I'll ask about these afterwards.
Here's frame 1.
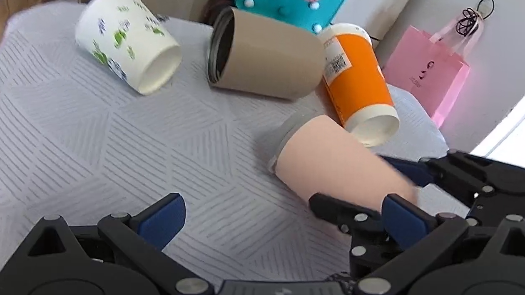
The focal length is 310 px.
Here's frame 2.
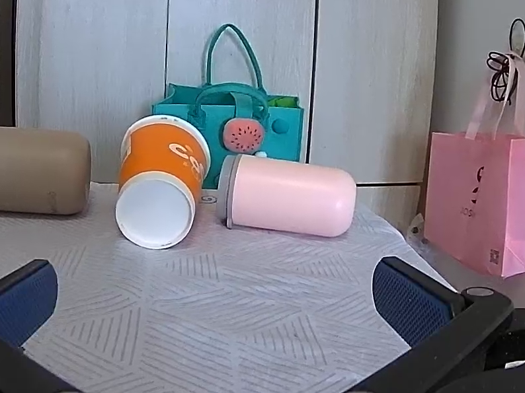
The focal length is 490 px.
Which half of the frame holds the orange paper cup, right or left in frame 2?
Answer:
Left.
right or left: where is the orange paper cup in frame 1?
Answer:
Right.
